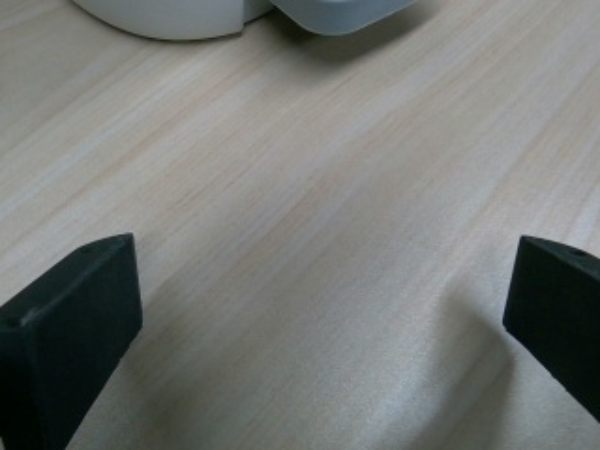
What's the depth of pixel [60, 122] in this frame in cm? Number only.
12.3
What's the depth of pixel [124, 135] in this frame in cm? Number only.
12.2
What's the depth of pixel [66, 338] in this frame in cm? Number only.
6.3
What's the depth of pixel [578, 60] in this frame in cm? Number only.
14.7
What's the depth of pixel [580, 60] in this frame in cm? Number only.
14.7
